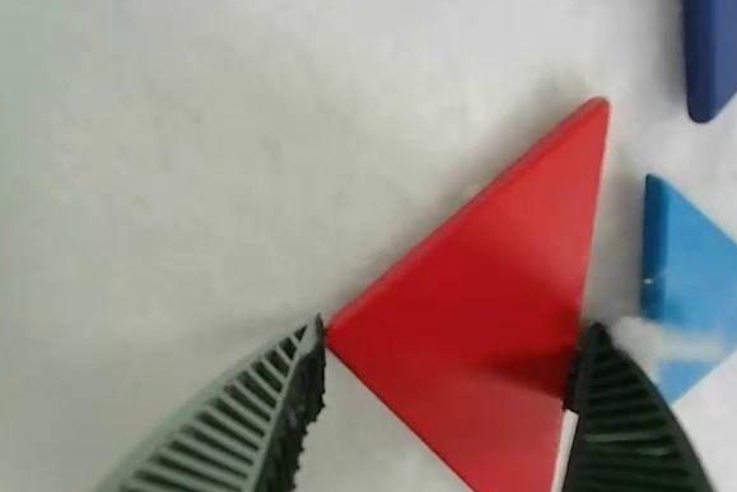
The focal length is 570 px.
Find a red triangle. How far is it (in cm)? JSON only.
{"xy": [484, 338], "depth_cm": 11.4}
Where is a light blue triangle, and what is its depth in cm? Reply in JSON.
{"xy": [687, 275], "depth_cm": 10.7}
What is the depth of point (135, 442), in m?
0.133
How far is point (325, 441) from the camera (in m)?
0.129
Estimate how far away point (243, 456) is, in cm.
8.7
